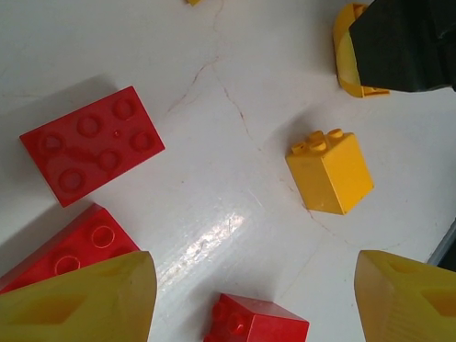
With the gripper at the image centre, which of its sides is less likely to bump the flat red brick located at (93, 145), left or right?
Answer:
Right
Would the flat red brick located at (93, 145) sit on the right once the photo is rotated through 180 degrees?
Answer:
Yes
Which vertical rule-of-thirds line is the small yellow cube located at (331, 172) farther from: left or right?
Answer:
Left
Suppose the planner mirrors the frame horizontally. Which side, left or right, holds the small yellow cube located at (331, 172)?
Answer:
Left
